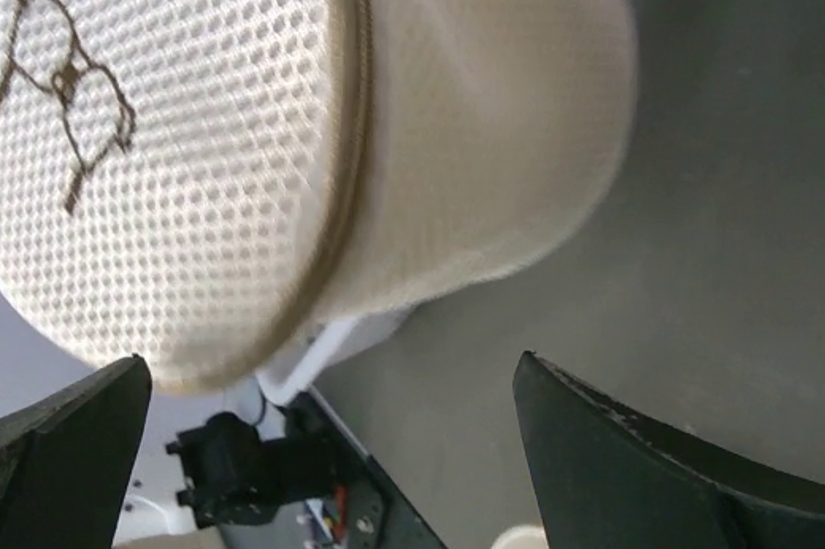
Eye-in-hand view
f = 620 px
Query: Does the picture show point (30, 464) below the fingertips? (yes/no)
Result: Yes
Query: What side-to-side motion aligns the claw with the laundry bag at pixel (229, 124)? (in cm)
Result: left 2.1
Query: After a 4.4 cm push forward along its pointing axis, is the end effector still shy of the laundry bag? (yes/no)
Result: No
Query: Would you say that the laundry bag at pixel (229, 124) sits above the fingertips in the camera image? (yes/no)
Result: Yes
